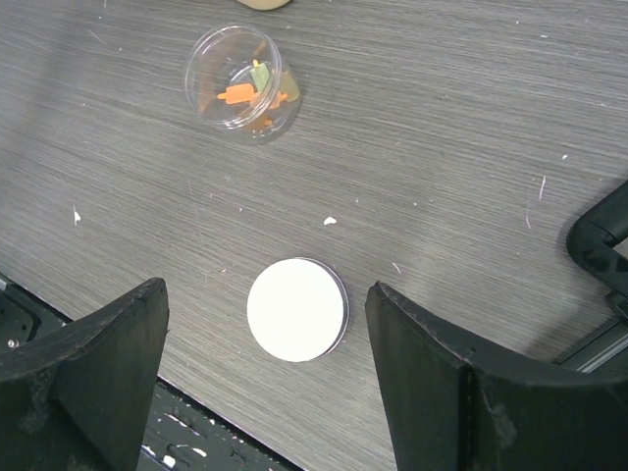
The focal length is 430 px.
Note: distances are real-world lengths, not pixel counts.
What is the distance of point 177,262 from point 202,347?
83 mm

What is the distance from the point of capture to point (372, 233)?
1.117 feet

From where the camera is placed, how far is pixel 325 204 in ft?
1.163

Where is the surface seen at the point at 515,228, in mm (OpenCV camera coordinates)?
(141, -5, 311)

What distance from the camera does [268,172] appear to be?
1.225ft

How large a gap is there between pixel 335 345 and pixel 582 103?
0.246 meters

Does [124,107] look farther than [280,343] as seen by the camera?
Yes

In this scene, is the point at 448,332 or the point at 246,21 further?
the point at 246,21

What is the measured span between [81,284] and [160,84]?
0.728 feet

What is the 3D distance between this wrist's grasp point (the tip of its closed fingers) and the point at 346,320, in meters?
0.196

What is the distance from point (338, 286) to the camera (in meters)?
0.332

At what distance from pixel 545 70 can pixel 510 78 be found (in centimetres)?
2.2

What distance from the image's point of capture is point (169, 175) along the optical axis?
405 millimetres

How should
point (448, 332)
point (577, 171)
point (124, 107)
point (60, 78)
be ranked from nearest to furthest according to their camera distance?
point (448, 332) < point (577, 171) < point (124, 107) < point (60, 78)

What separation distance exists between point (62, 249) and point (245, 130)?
0.259 meters

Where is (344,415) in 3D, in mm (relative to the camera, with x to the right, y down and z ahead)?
(23, 139, 328)

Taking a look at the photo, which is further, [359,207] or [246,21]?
[246,21]

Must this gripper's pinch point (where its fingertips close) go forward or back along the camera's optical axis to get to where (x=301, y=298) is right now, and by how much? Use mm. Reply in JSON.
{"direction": "forward", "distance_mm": 191}

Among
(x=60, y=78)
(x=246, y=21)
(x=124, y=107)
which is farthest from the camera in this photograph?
(x=60, y=78)

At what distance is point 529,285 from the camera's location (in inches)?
11.98

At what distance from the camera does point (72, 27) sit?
47.1cm

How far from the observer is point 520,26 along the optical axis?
0.327 m

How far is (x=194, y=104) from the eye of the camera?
0.342 metres

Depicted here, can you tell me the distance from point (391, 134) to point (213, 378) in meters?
0.255

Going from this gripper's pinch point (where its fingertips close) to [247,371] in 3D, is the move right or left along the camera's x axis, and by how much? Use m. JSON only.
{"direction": "left", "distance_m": 0.040}

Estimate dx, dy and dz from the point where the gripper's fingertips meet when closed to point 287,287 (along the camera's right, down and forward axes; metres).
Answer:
(-0.005, 0.022, 0.196)

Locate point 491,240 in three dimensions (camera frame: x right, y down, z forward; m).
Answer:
(0.125, 0.004, 0.315)
